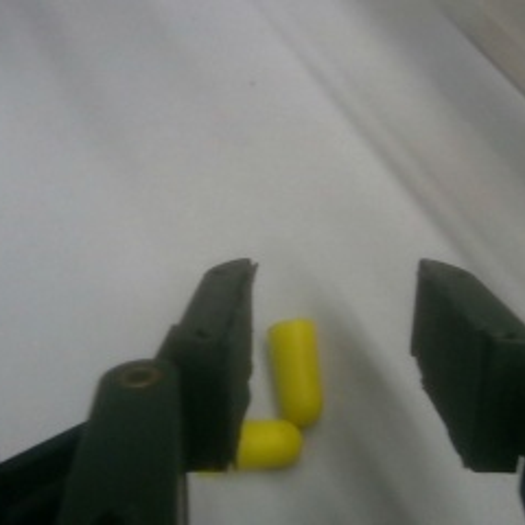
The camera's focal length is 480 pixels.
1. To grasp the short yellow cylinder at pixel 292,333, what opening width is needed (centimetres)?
1.1 centimetres
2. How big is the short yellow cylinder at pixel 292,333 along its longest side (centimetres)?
2.5 centimetres
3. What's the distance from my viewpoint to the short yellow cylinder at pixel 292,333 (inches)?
4.6 inches
